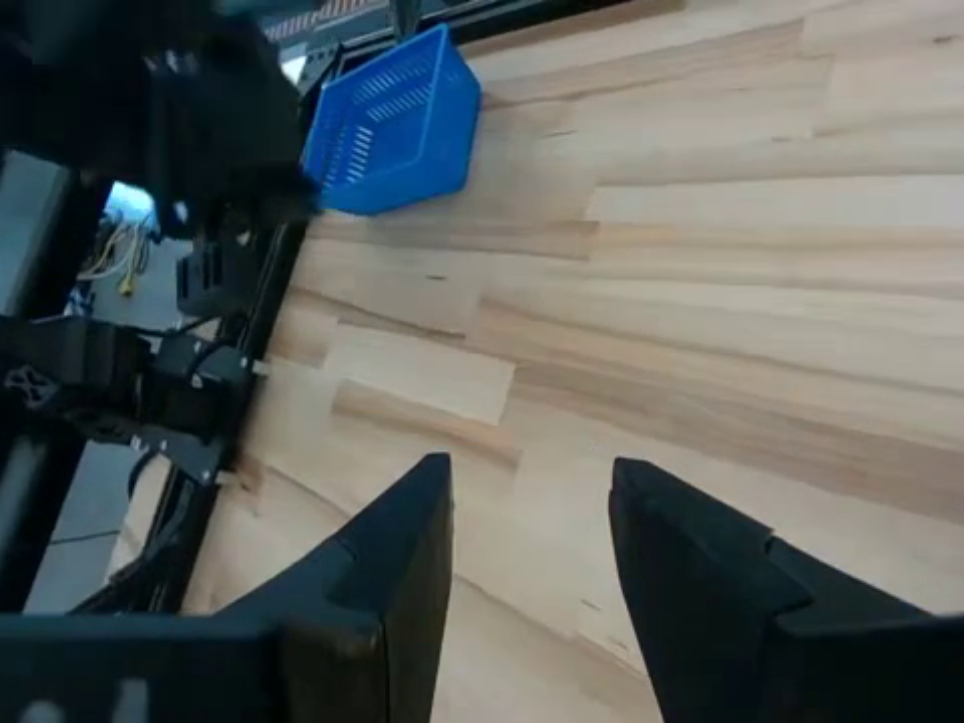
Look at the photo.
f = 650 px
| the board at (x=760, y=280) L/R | Right. |
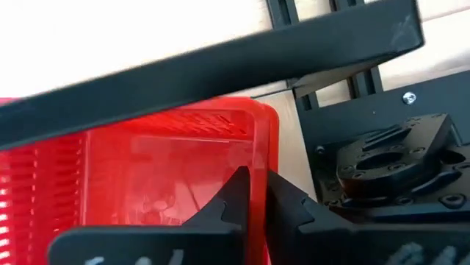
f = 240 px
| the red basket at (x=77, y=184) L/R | Left. |
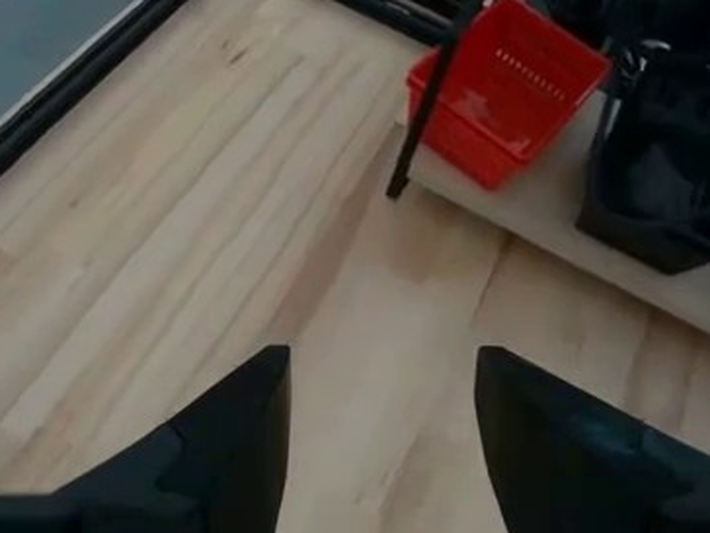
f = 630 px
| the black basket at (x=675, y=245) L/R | Right. |
